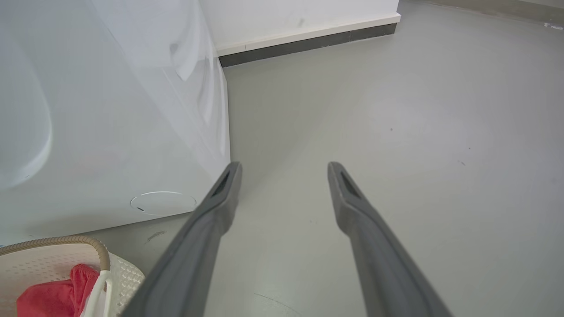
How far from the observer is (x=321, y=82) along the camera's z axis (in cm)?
73.0

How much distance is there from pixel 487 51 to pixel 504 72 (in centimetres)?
12.8

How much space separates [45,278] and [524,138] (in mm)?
1113

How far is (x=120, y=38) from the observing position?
7.44 inches

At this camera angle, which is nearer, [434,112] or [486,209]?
[486,209]

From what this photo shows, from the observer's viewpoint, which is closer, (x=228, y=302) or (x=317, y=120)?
(x=228, y=302)

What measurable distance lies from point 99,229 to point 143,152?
31.0 cm

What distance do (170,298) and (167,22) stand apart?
38.0cm

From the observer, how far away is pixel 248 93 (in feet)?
2.459

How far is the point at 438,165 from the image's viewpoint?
49.7 centimetres

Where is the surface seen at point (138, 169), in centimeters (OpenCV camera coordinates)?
(-21.3, 2.0, 32.3)

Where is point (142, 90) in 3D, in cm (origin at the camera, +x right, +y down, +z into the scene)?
(-14.3, -6.8, 22.3)

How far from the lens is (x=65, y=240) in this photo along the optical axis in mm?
325

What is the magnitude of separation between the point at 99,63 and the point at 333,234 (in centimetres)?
44.0

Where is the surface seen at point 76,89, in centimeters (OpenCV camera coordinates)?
(-20.1, -6.6, 20.7)

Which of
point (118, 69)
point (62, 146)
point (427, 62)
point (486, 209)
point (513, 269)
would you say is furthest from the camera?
point (427, 62)

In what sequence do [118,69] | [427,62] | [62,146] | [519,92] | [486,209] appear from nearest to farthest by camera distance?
[118,69] → [62,146] → [486,209] → [519,92] → [427,62]

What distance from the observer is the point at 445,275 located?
0.370 meters

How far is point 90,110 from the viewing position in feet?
0.750

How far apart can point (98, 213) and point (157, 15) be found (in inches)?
14.58

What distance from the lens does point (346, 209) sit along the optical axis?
8.5 centimetres

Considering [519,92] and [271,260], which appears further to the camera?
[519,92]

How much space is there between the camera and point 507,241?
0.384 meters
